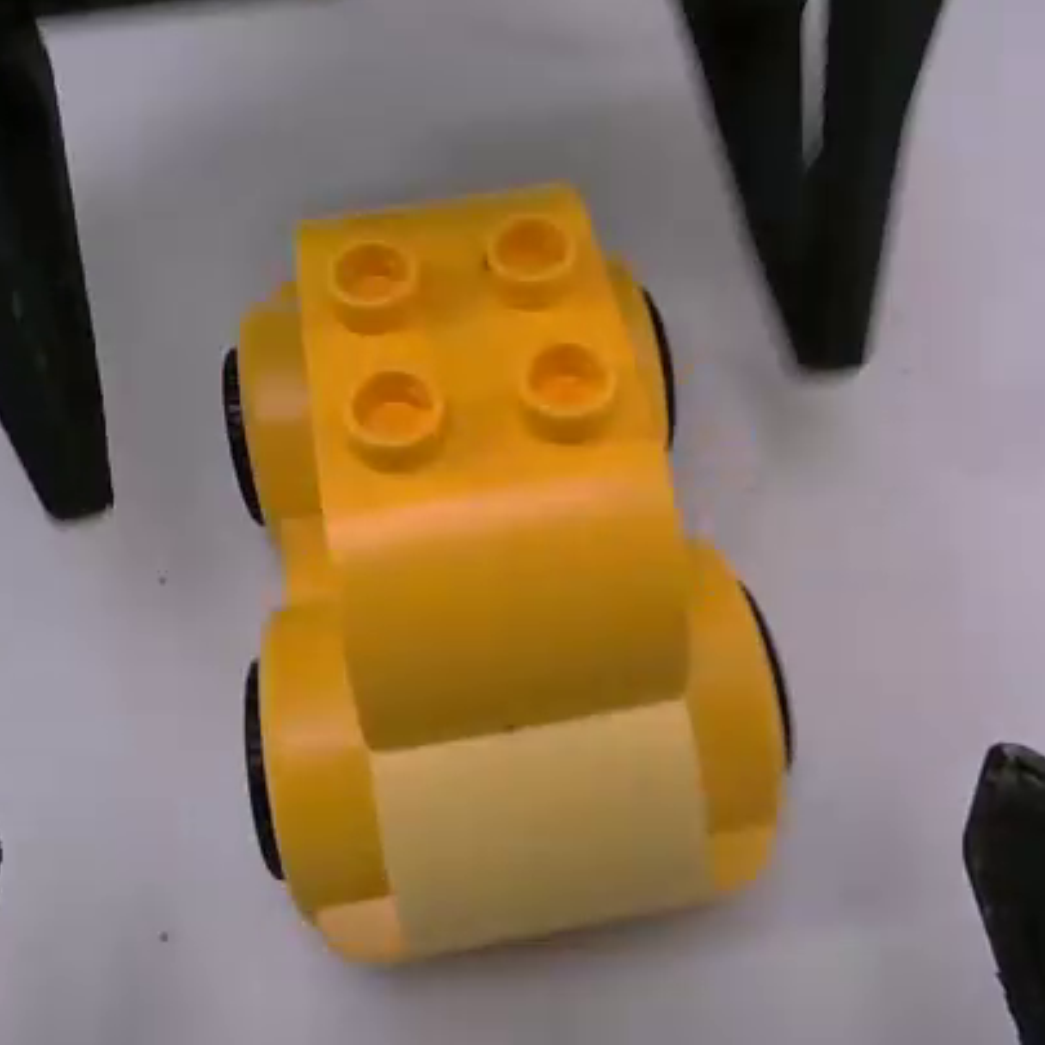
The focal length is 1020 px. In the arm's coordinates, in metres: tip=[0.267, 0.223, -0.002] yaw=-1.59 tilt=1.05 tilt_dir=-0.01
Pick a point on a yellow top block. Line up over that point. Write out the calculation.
Yellow top block: at (507, 556)
Where the gripper would land: (477, 811)
Error right in the picture ≈ 0.004 m
Error up in the picture ≈ 0.018 m
Picture right, in the arm's axes = (cos(yaw), sin(yaw)) = (cos(-1.59), sin(-1.59)) = (-0.019, -1.000)
Picture up, in the arm's axes = (-sin(yaw), cos(yaw)) = (1.000, -0.019)
Move = error right · picture right + error up · picture up = 0.004 · (-0.019, -1.000) + 0.018 · (1.000, -0.019) = (0.018, -0.004) m
Target = tip + move = (0.267, 0.223) + (0.018, -0.004) = (0.285, 0.219) m
Length of the move = √(0.018² + (-0.004)²) = 0.018 m
Lined up before the move (within 0.02 m)? 0.018 < 0.02, so yes
